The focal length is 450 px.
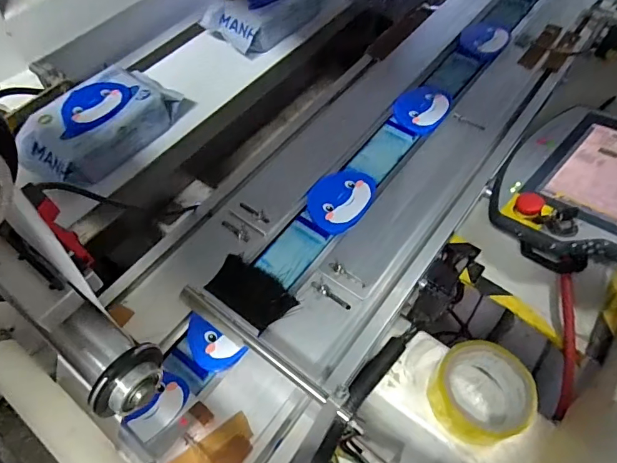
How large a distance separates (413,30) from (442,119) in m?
0.209

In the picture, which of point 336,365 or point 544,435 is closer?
point 336,365

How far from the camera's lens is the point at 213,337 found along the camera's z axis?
17.18 inches

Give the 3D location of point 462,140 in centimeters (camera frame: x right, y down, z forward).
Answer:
(19.9, -11.8, 59.4)

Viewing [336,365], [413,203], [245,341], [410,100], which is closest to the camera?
[245,341]

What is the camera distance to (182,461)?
0.375 meters

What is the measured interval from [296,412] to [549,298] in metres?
0.317

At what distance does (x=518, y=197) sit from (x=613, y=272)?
144mm

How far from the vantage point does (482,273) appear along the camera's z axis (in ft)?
1.767

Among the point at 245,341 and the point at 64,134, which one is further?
the point at 64,134

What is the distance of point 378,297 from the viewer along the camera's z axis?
1.566 ft

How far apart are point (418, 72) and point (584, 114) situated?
0.226 metres

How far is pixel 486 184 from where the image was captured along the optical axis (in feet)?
1.873

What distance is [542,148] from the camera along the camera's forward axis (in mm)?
580

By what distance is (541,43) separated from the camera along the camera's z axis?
2.297 feet

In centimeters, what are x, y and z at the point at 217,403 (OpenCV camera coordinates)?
(-8.4, 15.8, 40.5)

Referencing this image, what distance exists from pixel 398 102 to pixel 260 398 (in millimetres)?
433

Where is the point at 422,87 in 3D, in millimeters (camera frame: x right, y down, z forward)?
(161, -206, 649)

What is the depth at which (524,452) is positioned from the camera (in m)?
0.481

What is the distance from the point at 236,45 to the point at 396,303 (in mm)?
486

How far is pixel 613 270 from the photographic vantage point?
0.541m

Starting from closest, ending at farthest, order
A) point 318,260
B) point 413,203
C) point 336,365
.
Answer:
point 336,365 < point 318,260 < point 413,203

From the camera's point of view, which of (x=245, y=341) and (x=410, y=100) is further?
(x=410, y=100)
